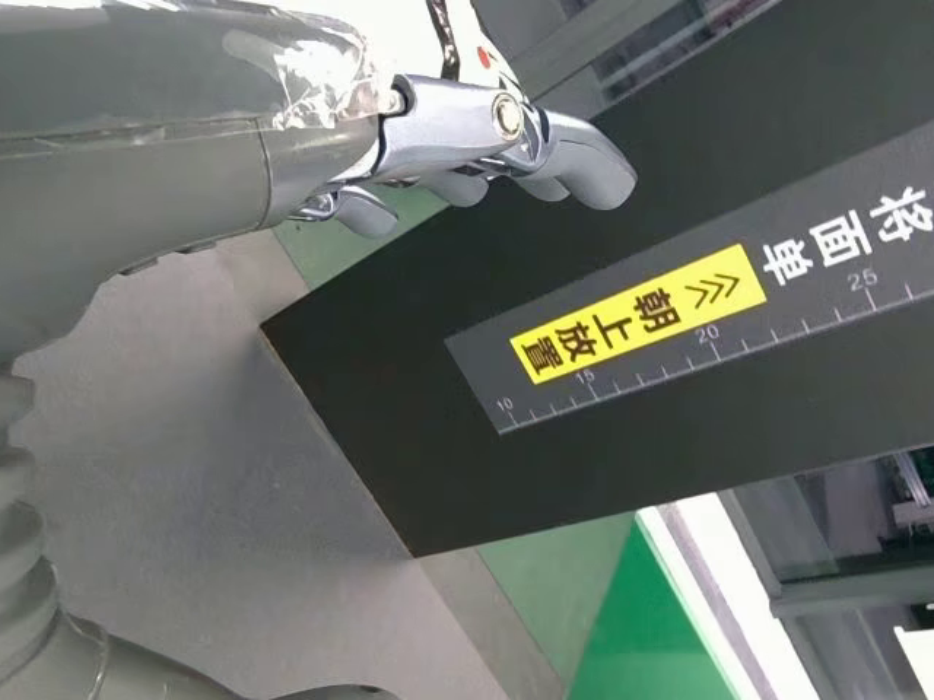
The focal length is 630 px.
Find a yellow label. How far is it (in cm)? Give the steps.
Location: (707, 290)
Edge pixels: (520, 359), (754, 272)
Size in pixels = √((754 - 520)² + (359 - 272)²) = 250 px
Actual size ≈ 8.1 cm
Depth = focal length × actual size / size in pixels = 630 × 8.1 / 250 = 20.4 cm
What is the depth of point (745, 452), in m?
0.203
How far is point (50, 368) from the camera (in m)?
0.201
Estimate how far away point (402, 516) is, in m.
0.286
